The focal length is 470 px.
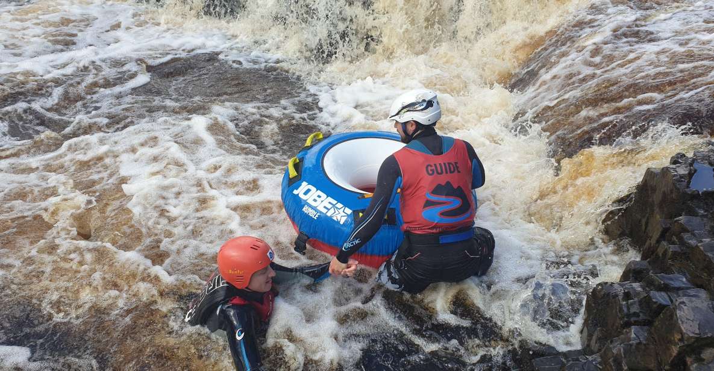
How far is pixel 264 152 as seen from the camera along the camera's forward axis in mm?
6059

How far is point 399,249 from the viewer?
11.5ft

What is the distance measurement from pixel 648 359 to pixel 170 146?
5.46 meters

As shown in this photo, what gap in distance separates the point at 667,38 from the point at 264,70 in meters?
6.40

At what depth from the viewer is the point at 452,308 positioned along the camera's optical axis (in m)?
3.54

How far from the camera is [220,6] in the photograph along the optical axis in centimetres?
1187

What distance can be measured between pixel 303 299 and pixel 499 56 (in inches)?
242

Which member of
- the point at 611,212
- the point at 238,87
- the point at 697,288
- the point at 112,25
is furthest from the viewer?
the point at 112,25

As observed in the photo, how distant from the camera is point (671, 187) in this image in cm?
318

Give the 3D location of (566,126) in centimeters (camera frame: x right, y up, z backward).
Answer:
(240, 68, -538)

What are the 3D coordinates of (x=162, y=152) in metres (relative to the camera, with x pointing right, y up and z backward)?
(-2.44, 0.41, -5.86)

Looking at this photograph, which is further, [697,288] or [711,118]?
[711,118]

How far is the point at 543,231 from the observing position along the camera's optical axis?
4246 mm

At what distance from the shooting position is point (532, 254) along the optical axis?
398 centimetres

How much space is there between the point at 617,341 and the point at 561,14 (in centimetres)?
707

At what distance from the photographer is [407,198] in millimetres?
3273

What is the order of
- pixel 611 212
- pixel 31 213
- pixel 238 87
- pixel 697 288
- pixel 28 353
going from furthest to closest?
pixel 238 87 → pixel 31 213 → pixel 611 212 → pixel 28 353 → pixel 697 288

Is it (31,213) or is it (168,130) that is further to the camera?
(168,130)

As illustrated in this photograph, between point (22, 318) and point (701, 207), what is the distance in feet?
15.9

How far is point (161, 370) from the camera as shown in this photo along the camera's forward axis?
3.13 metres

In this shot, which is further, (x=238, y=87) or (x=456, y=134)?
(x=238, y=87)

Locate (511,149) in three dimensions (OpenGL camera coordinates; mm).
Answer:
(1857, 430, -5609)

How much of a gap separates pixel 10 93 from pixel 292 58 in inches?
186
